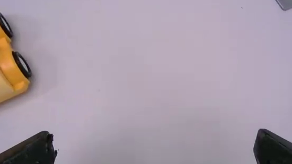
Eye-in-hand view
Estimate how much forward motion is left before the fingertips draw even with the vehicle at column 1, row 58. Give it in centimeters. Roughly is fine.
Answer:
9 cm
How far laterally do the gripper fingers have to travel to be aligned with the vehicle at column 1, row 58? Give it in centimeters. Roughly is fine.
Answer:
Left: 13 cm
